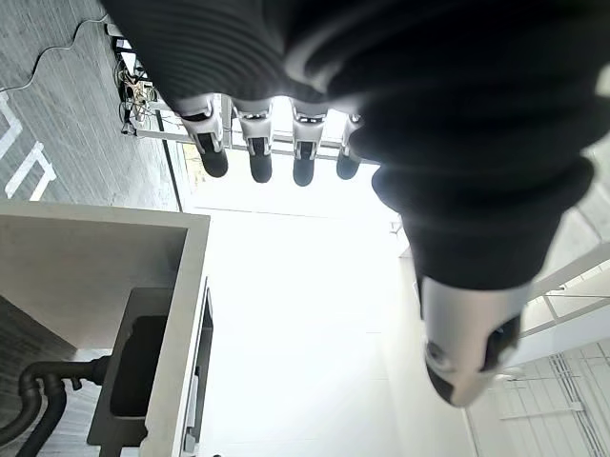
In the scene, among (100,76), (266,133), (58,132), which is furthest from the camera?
(100,76)

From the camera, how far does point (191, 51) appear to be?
0.07 metres

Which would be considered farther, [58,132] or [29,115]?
[58,132]

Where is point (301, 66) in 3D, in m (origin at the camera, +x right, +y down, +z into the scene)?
(-0.002, -0.040, 0.066)

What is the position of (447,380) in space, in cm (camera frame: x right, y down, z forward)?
(4.9, 4.9, 10.8)

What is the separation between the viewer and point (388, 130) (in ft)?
0.21

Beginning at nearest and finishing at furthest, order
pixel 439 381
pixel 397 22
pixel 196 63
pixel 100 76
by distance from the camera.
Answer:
1. pixel 397 22
2. pixel 196 63
3. pixel 439 381
4. pixel 100 76

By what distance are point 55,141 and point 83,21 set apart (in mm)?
609

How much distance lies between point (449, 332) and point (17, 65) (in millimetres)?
1553

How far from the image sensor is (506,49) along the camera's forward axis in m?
0.04

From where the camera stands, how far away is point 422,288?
0.09 meters

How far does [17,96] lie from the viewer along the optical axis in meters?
1.02

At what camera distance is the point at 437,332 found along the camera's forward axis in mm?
92

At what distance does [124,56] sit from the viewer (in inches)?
69.92

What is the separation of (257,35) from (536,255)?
0.251ft

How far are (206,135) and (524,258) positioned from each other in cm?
14.1

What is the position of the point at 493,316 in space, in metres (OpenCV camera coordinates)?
(0.045, 0.018, 0.074)

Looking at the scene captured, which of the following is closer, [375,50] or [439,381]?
[375,50]

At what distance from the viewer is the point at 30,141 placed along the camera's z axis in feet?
3.68

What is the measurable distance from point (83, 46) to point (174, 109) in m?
1.89

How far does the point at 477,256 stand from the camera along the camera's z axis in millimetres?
67

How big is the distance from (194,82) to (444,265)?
0.08 meters

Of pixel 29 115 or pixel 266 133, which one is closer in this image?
pixel 266 133
